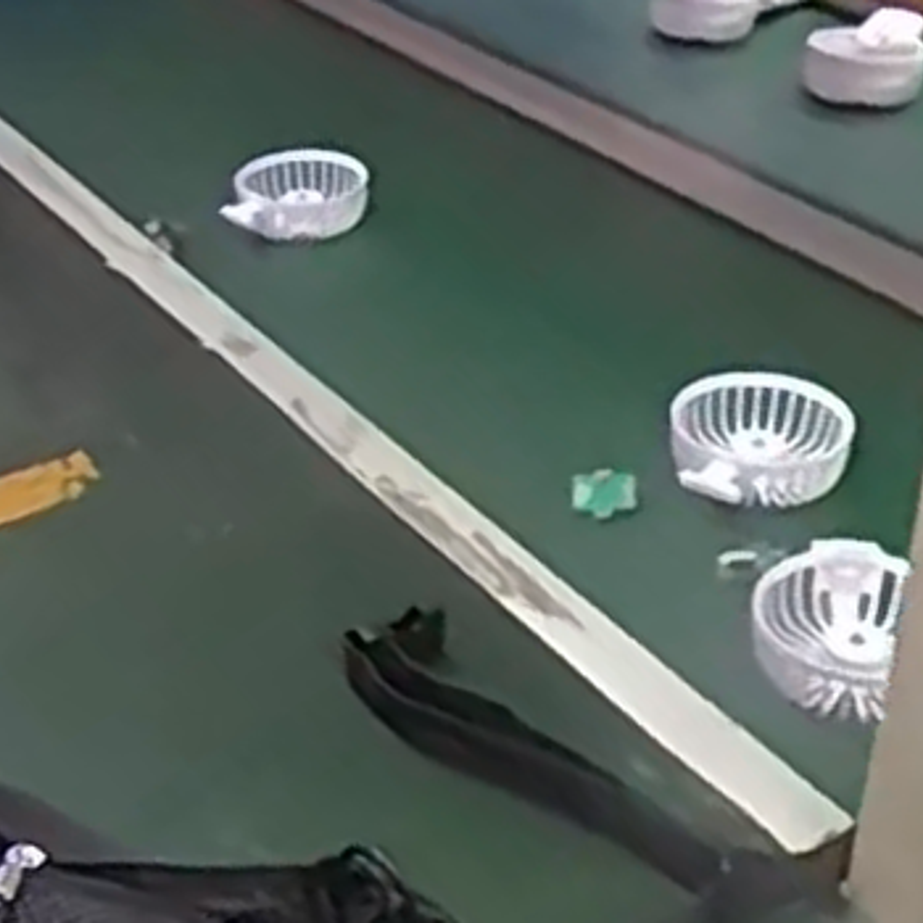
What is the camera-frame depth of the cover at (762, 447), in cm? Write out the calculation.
Opposite edges: (669, 434), (857, 434)
Actual span across the line of sight ~ 9.5 cm
Span in the image = 857 - 669 = 188 px
Focal length ~ 1700 px
Distance = focal length * actual span / span in the image = 1700 * 9.5 / 188 = 85.9 cm
